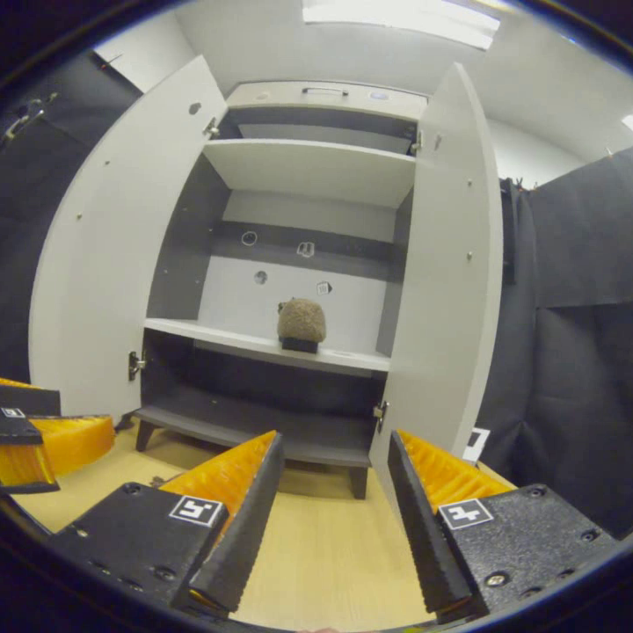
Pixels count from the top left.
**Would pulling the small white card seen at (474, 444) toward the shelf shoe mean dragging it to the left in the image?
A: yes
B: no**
A: yes

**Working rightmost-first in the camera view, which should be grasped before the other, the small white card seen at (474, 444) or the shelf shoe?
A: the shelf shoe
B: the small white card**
B: the small white card

